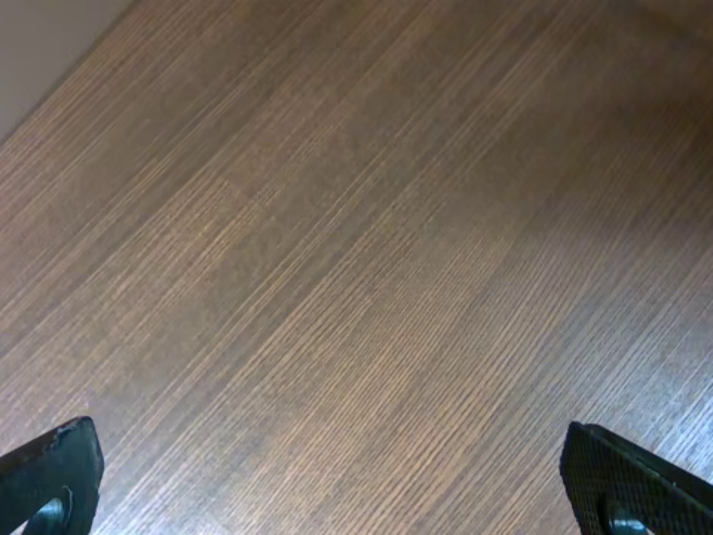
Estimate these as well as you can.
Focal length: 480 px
I'd like the distance from the camera to the spot at pixel (440, 333). Measure in centimetres. 30.7
Distance of the spot at pixel (91, 370) from the lens? Measure in centimetres. 31.0
please estimate depth for the spot at pixel (685, 266)
Measure in centimetres. 31.1
What's the camera's distance to the spot at pixel (394, 379)? Measure in centimetres. 30.3
Tell me the distance from the viewpoint to the spot at pixel (281, 162). Measure in centimetres. 33.7
From the viewpoint of this shot, is the spot at pixel (583, 131) under 20 cm away? No.
